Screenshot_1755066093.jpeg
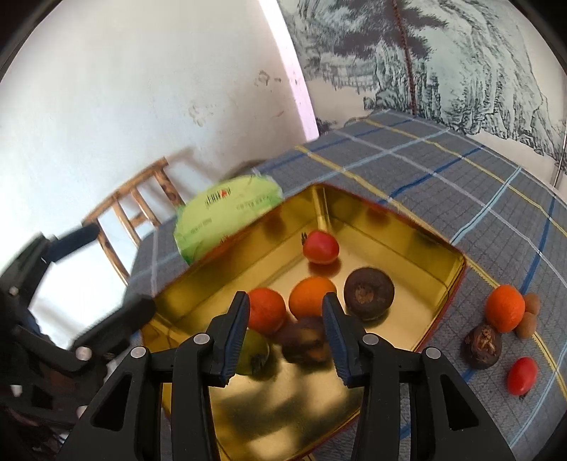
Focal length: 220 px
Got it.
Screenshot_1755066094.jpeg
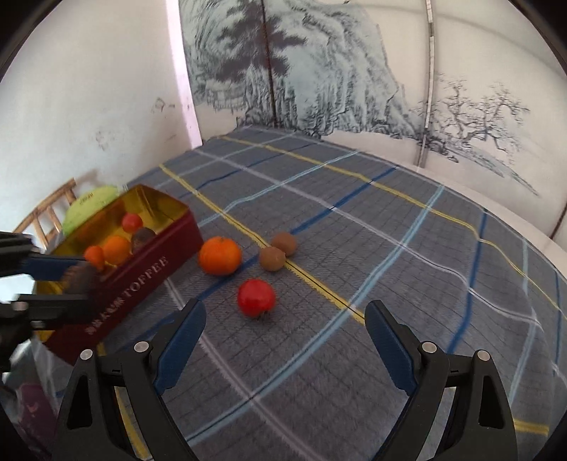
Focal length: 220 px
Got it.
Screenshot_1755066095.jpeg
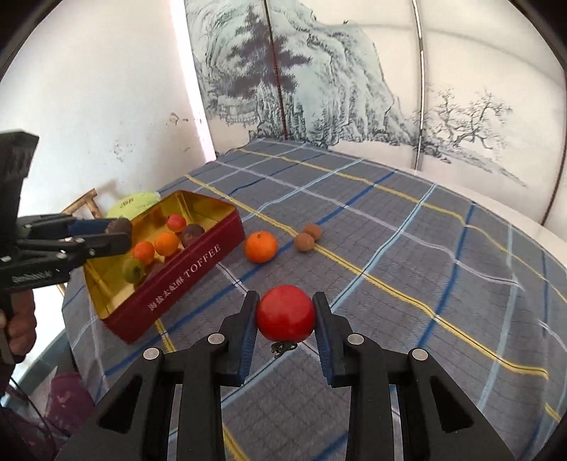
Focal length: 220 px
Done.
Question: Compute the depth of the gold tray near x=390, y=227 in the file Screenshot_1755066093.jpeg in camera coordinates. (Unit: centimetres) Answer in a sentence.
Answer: I'd say 18.3 centimeters.

